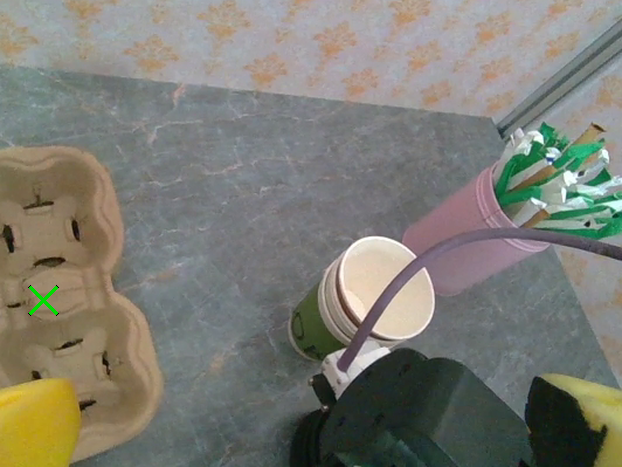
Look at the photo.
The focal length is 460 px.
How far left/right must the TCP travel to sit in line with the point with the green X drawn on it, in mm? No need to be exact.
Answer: 169 mm to the left
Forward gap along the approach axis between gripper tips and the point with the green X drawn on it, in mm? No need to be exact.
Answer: Approximately 180 mm
